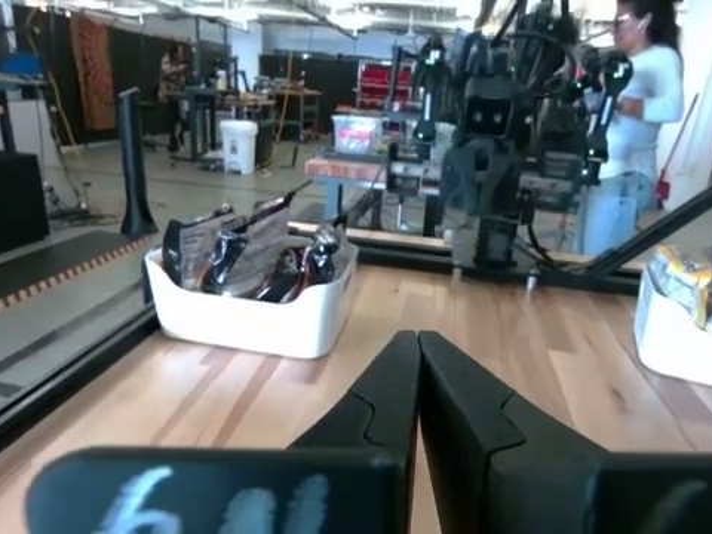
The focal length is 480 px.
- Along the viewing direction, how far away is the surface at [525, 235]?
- The depth of the surface at [525, 235] is 0.74 metres.
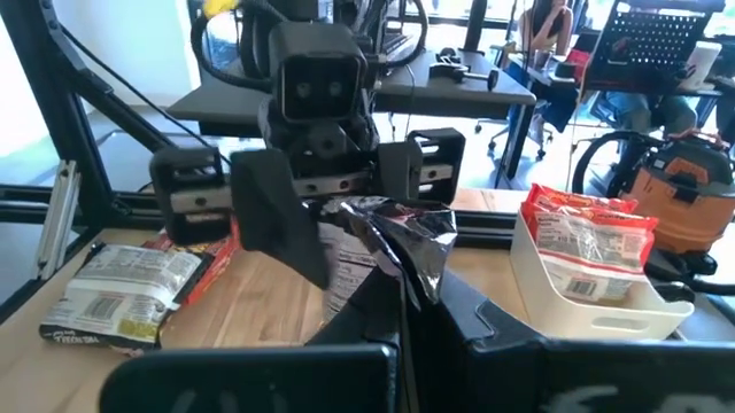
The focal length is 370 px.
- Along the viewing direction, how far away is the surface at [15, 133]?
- The depth of the surface at [15, 133] is 2.48 metres.
